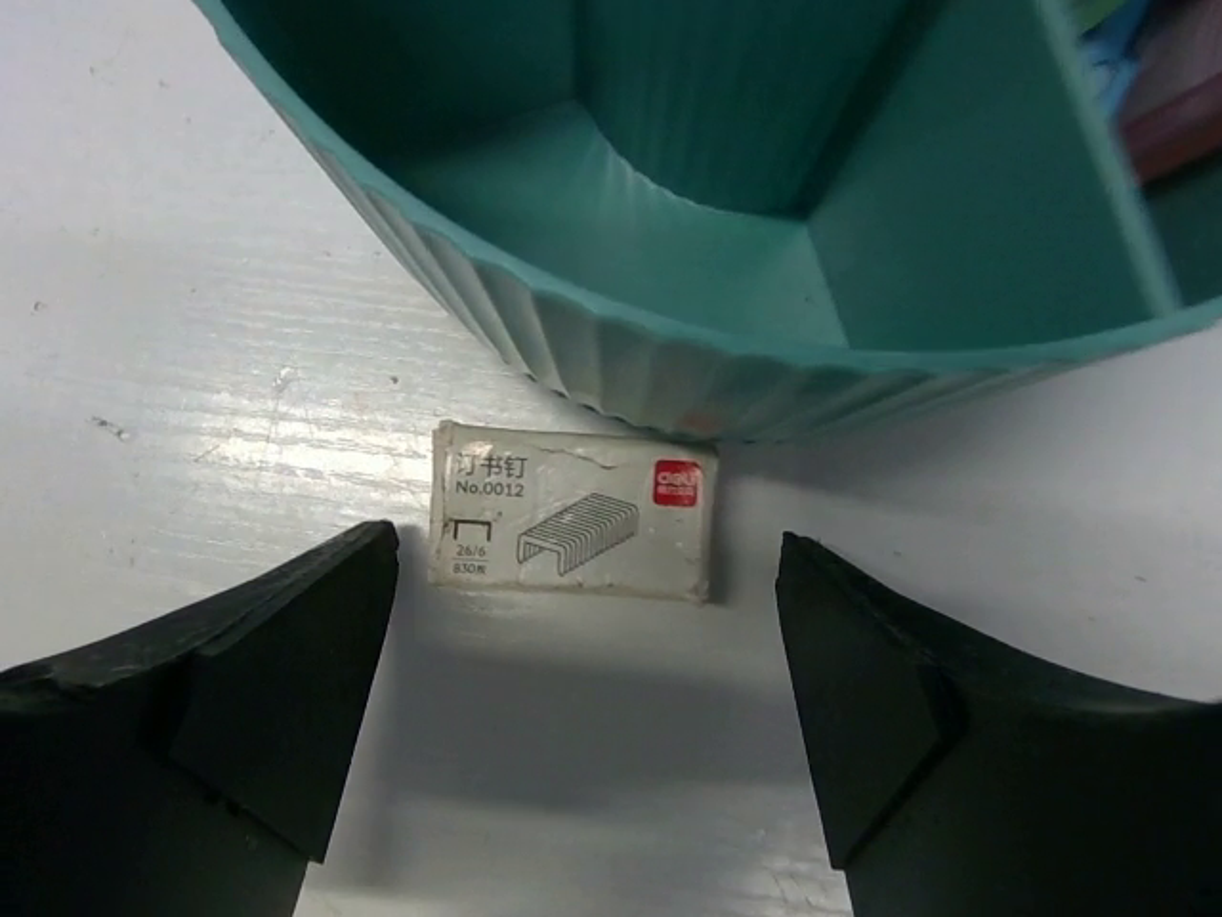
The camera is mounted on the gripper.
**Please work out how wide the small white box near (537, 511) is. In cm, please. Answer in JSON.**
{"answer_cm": 2.9}

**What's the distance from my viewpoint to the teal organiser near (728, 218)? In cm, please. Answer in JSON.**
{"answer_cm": 13.4}

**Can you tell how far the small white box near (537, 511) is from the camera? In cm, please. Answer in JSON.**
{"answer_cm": 14.0}

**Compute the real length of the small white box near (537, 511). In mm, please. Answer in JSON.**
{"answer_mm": 52}

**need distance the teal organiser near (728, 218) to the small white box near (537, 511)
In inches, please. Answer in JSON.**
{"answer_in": 2.5}

